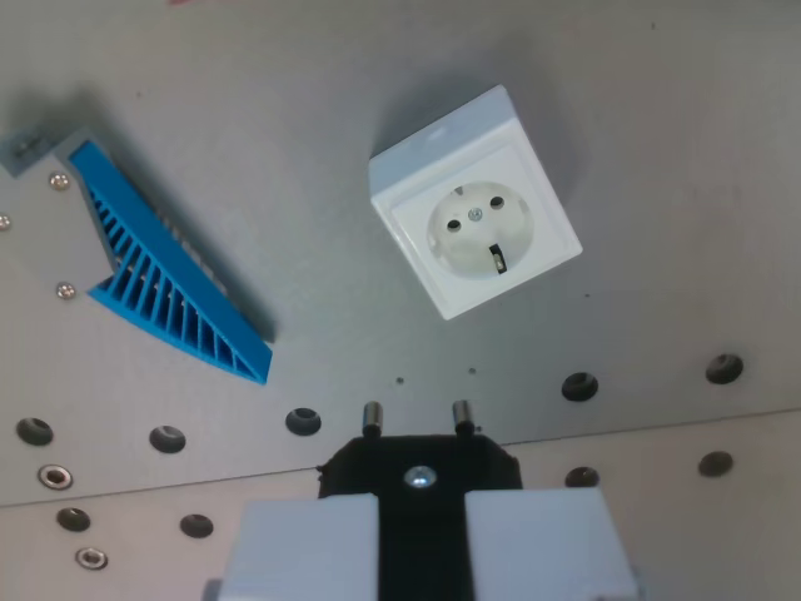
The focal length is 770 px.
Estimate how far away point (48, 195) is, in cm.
28.8
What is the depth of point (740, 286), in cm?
34.6
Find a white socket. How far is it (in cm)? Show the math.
Location: (463, 194)
Opposite edges: (429, 126), (510, 289)
Size in the image = sqrt((510 - 429)^2 + (289 - 126)^2) = 182 px
Actual size: about 7.2 cm
Distance from the camera = focal length * actual size / size in the image = 770 * 7.2 / 182 = 30.5 cm
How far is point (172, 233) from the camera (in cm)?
33.6
